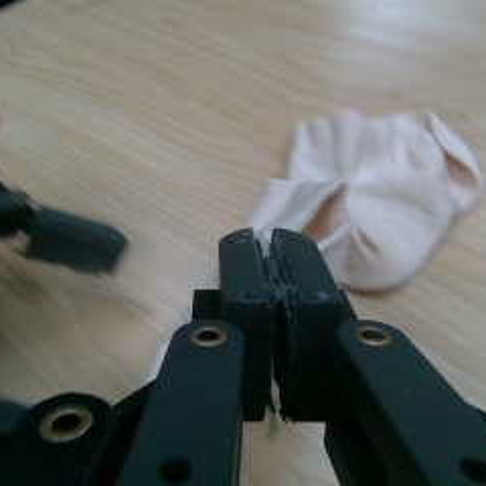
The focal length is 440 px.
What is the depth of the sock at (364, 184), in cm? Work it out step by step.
Actual span ≈ 9.2 cm
Edge pixels: (294, 140), (445, 236)
Span in the image = sqrt((445 - 294)^2 + (236 - 140)^2) = 179 px
Distance from the camera = focal length * actual span / span in the image = 440 * 9.2 / 179 = 22.6 cm
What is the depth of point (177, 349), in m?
0.065
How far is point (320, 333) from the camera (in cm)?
7.4
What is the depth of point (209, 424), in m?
0.052
